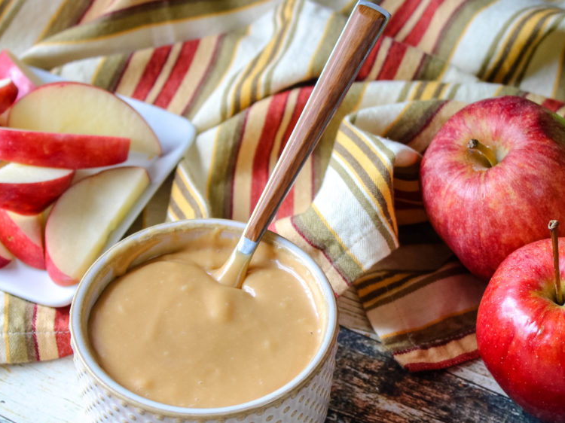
Prompt: Which one is closer to the lens, the bowl rim or pixel column 317, row 246, in this image?
Response: the bowl rim

Prompt: Which one is closer to the lens, the red apple slice at column 49, row 147 or the apple stem at column 556, row 261, in this image?
Response: the apple stem

Prompt: Which one is closer to the lens, pixel column 392, row 120 or pixel column 201, row 350, in this image?
Response: pixel column 201, row 350

Prompt: Which one is closer to the lens, the caramel dip or pixel column 187, row 21, in this image?
Response: the caramel dip

Prompt: Could you work out the distance between the bowl rim at column 187, row 412 and the red apple slice at column 49, row 147? Round it.
Response: 18 centimetres

